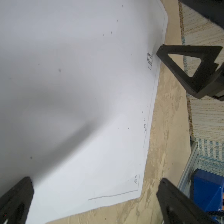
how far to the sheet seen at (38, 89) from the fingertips Distance is 0.079 metres.
